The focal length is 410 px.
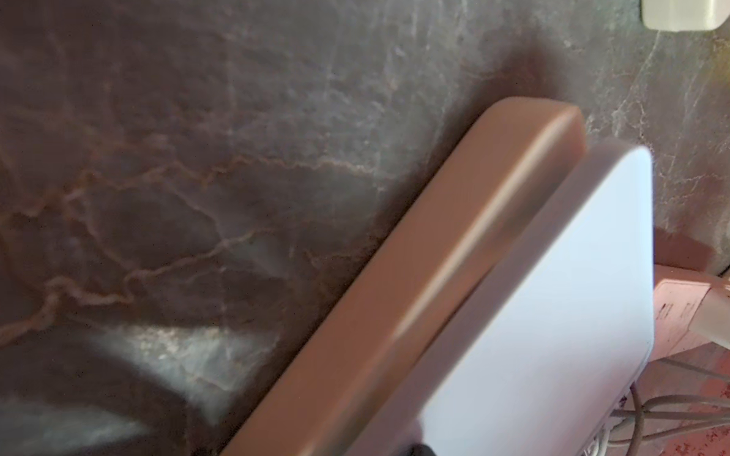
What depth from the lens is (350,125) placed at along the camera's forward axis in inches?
3.57

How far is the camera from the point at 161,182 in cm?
6.9

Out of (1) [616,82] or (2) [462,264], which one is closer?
(2) [462,264]

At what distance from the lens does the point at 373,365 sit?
93 millimetres

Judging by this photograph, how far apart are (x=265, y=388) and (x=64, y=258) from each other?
5.8 centimetres

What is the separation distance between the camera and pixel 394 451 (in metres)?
0.09

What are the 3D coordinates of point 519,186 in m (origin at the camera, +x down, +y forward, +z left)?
(-0.009, 0.100, -0.034)

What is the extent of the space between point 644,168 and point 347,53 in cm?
7.5

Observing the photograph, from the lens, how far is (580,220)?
9.9 centimetres

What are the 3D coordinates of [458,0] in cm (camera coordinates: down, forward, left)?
(-4.8, 9.8, -2.0)

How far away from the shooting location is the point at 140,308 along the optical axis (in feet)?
0.24

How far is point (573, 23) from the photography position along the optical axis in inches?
5.13

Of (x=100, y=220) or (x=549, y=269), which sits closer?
(x=100, y=220)

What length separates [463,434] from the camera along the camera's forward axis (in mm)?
109

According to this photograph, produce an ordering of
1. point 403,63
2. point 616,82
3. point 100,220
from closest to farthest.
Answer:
point 100,220
point 403,63
point 616,82

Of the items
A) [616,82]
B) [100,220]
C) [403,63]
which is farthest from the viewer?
[616,82]

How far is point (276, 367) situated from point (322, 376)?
14 mm

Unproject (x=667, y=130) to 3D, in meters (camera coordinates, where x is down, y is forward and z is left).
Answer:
(-0.041, 0.208, -0.135)

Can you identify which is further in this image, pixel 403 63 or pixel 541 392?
pixel 541 392

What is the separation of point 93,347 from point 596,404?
0.567 ft

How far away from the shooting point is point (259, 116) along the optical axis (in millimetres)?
77

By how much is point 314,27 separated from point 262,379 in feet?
0.25

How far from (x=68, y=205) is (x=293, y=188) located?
0.137ft
